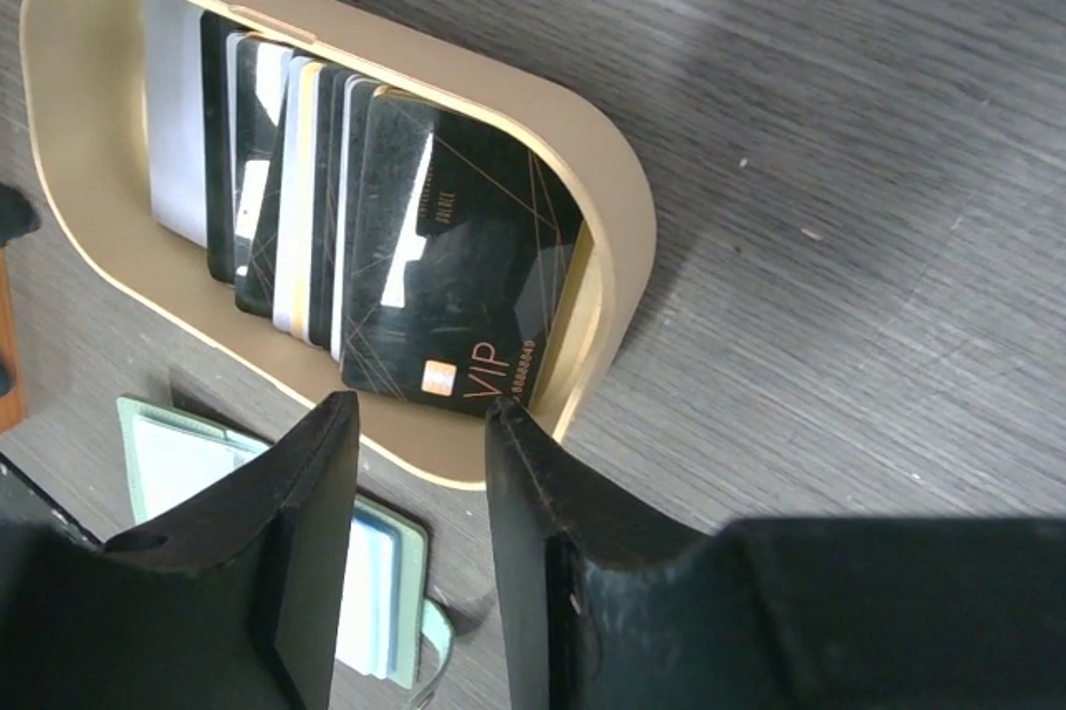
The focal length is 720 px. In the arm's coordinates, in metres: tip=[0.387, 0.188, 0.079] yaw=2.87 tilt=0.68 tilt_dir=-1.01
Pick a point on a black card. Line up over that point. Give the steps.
Black card: at (467, 229)
Where the gripper would land: (510, 327)
Offset right in the image ≈ -0.010 m
Offset up in the image ≈ 0.026 m
Image right, in the arm's axes = (cos(yaw), sin(yaw)) = (cos(2.87), sin(2.87)) = (-0.963, 0.268)
Image up, in the arm's axes = (-sin(yaw), cos(yaw)) = (-0.268, -0.963)
Move = offset right * image right + offset up * image up = -0.010 * (-0.963, 0.268) + 0.026 * (-0.268, -0.963) = (0.003, -0.028) m
Goal = tip + move = (0.387, 0.188) + (0.003, -0.028) = (0.390, 0.160) m
Distance to move = sqrt(0.003^2 + (-0.028)^2) = 0.028 m
Lined up already (within 0.02 m)? 0.028 >= 0.02, so no
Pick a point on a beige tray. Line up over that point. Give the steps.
Beige tray: at (81, 5)
Where the gripper would land: (510, 327)
Offset right in the image ≈ -0.135 m
Offset up in the image ≈ 0.076 m
Image right, in the arm's axes = (cos(yaw), sin(yaw)) = (cos(2.87), sin(2.87)) = (-0.963, 0.268)
Image up, in the arm's axes = (-sin(yaw), cos(yaw)) = (-0.268, -0.963)
Move = offset right * image right + offset up * image up = -0.135 * (-0.963, 0.268) + 0.076 * (-0.268, -0.963) = (0.110, -0.109) m
Goal = tip + move = (0.387, 0.188) + (0.110, -0.109) = (0.497, 0.079) m
Distance to move = sqrt(0.110^2 + (-0.109)^2) = 0.155 m
Lined up already (within 0.02 m)? 0.155 >= 0.02, so no
